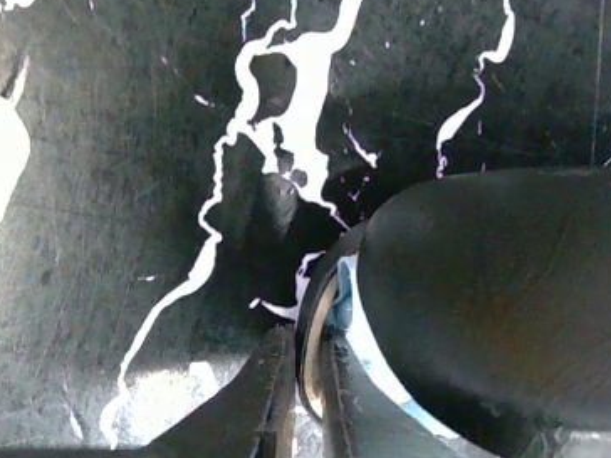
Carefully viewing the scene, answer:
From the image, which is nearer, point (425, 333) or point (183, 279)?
point (425, 333)

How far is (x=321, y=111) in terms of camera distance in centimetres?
13.8

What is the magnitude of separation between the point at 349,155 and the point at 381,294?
35 millimetres

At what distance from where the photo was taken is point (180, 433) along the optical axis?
86 mm

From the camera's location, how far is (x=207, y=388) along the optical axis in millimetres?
151

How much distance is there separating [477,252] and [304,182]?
1.66 inches

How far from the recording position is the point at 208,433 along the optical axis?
0.282 ft

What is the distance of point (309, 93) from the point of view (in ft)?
0.45

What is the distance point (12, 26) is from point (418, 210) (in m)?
0.08

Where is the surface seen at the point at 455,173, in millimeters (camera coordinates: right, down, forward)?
(34, -12, 150)

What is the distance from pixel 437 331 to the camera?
0.365ft

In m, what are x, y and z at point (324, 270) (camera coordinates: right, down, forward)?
(0.004, 0.009, 0.146)

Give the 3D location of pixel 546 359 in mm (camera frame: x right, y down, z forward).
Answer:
(39, 21, 103)

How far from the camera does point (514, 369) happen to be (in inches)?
4.07

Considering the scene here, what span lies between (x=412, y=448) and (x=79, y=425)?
93mm

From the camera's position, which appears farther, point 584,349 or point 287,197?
point 287,197

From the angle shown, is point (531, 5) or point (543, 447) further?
point (531, 5)

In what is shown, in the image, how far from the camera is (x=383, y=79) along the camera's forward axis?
13.9 centimetres

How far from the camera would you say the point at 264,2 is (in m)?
0.13

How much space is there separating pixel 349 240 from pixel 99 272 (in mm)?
54
